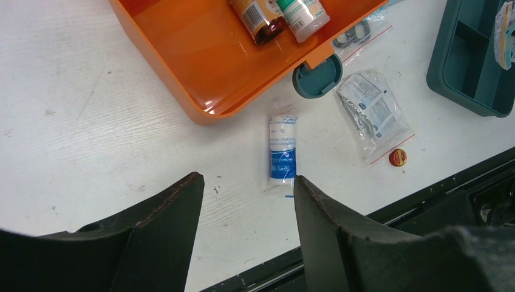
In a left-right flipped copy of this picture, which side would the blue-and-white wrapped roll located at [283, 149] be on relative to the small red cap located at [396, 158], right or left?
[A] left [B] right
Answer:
[B]
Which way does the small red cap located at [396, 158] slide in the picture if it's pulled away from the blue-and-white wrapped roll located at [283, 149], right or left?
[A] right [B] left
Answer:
[A]
